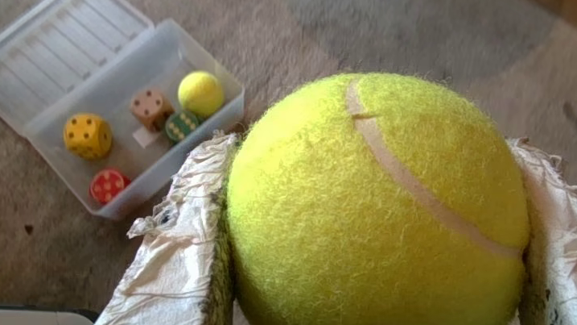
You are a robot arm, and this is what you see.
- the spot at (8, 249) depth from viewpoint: 76 centimeters
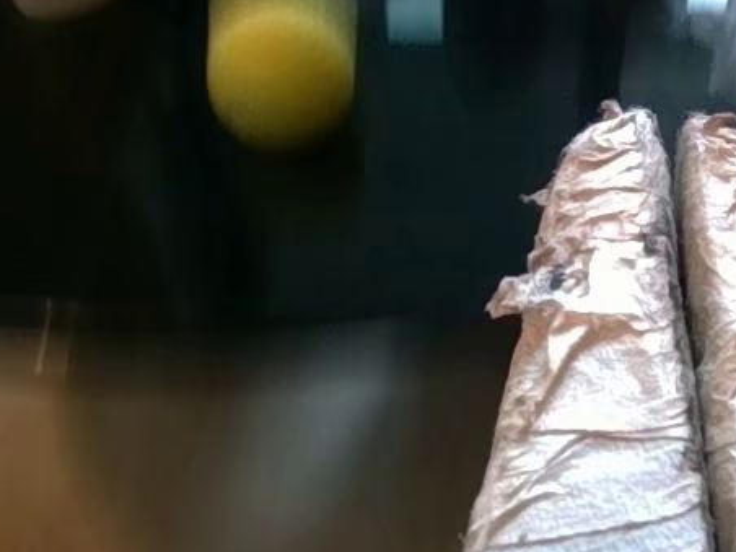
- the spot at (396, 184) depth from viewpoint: 49 centimeters
